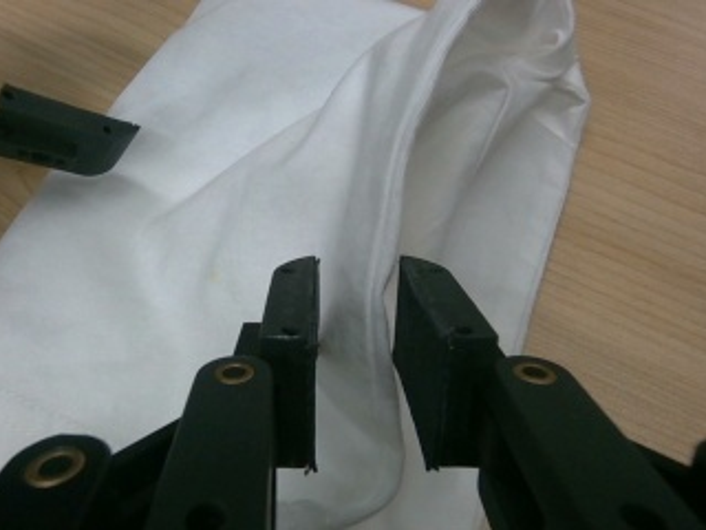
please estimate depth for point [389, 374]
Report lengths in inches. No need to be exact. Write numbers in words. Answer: four inches
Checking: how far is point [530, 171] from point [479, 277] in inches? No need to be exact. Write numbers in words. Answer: two inches
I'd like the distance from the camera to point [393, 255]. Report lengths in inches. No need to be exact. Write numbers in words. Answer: four inches
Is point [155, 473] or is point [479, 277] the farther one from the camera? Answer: point [479, 277]
